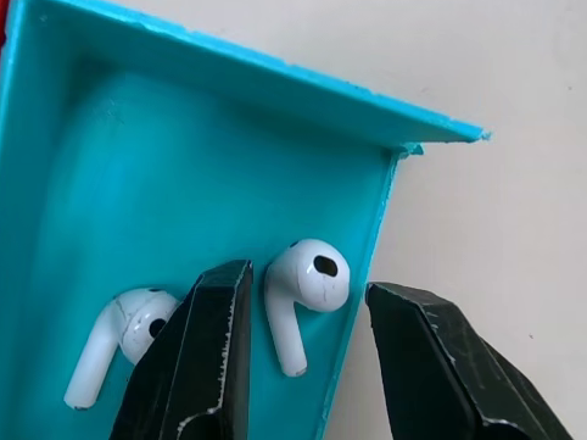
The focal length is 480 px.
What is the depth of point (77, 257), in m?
0.10
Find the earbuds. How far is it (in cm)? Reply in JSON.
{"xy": [307, 276], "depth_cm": 9.3}
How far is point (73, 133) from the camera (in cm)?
9.5
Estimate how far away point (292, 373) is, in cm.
10.4
